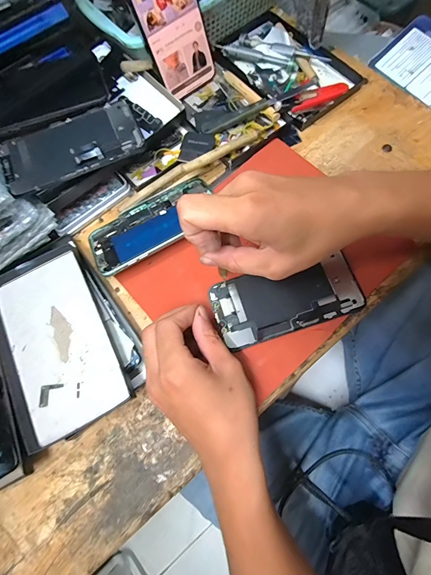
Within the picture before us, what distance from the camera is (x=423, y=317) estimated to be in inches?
15.99

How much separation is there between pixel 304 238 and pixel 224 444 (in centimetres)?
16.3

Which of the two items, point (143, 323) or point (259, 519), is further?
point (143, 323)

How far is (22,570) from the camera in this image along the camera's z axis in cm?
27.4

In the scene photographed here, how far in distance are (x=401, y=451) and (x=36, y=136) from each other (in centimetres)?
54.4

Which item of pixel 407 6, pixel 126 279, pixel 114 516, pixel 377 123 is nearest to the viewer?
pixel 114 516

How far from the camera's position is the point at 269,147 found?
37.5cm

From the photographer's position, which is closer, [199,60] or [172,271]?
[172,271]

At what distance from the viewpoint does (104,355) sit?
0.309 metres

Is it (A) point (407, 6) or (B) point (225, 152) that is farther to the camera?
(A) point (407, 6)

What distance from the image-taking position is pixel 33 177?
33.0 cm

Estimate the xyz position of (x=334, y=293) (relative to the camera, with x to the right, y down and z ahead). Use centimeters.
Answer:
(12.0, 0.5, 31.4)

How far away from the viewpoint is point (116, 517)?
281 mm

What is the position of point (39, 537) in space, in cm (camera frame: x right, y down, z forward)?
(-15.2, 21.6, 28.2)

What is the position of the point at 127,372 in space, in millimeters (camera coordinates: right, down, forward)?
(-84, 80, 302)

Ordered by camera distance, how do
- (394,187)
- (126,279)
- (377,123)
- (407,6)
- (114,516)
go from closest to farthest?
(394,187) < (114,516) < (126,279) < (377,123) < (407,6)

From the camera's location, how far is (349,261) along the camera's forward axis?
32.2 centimetres

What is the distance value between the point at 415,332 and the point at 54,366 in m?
0.433

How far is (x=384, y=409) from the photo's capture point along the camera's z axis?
0.430 metres

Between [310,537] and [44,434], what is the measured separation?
33.4 centimetres

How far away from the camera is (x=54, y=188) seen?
0.322 m

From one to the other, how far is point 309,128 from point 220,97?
0.124 metres

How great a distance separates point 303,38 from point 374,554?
59.8 centimetres
